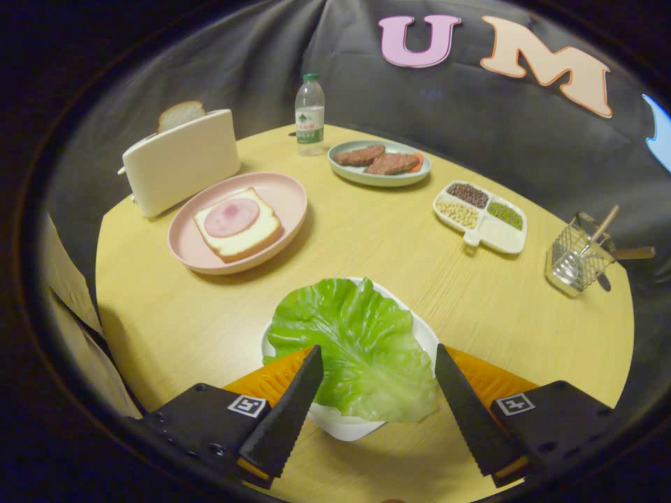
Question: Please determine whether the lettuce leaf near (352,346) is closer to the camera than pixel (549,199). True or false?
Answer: true

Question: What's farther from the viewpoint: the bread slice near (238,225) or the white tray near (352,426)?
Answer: bread slice

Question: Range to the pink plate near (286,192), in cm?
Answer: 35.5

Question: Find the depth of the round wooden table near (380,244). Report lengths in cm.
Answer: 29.9

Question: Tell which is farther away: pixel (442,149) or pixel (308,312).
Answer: pixel (442,149)

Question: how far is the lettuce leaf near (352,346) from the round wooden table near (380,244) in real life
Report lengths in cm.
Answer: 16.8

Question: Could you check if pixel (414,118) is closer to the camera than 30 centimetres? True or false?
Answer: false

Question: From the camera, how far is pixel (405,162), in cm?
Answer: 40.7

